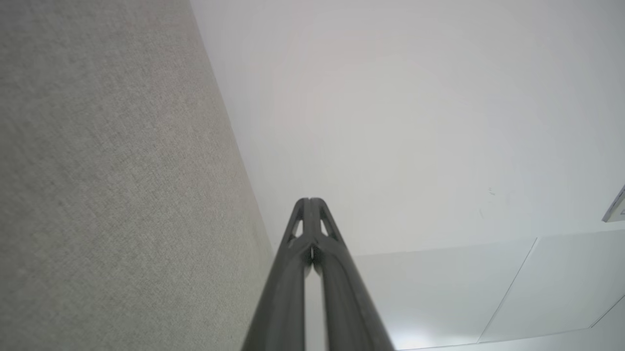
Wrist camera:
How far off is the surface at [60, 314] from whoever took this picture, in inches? Looks like 4.8 inches.
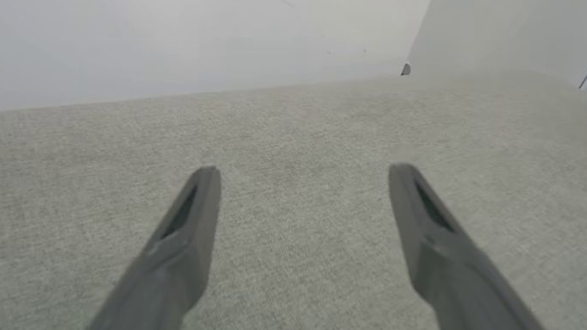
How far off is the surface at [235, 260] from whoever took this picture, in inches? Looks like 6.9 inches.
